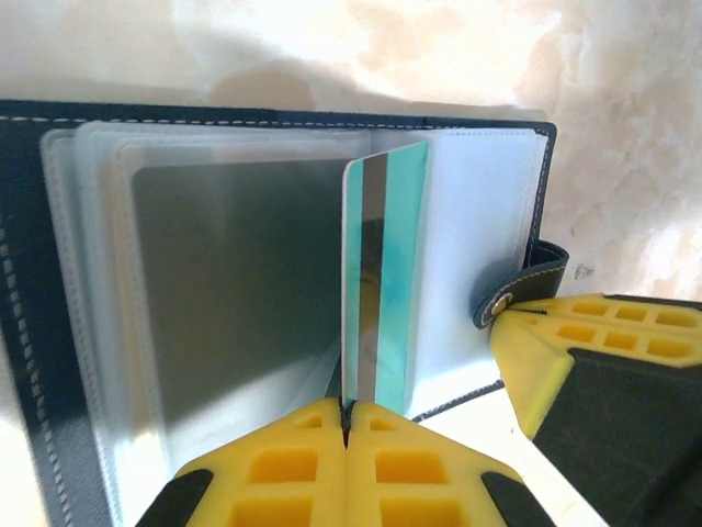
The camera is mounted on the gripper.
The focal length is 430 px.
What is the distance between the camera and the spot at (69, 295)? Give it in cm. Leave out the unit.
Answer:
8
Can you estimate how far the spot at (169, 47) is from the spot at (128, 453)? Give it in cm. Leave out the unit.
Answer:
9
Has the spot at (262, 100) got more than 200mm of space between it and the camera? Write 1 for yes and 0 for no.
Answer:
0
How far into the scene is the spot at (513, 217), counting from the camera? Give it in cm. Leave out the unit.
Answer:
14
